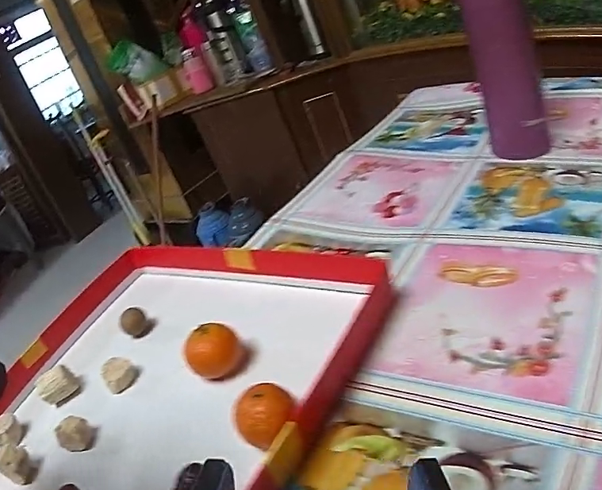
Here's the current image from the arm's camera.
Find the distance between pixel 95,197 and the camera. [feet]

12.7 ft

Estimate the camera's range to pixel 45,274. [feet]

10.7 ft

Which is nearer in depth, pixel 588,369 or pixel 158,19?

pixel 588,369

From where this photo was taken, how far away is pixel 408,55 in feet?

4.4 ft

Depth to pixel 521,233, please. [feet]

1.1 ft

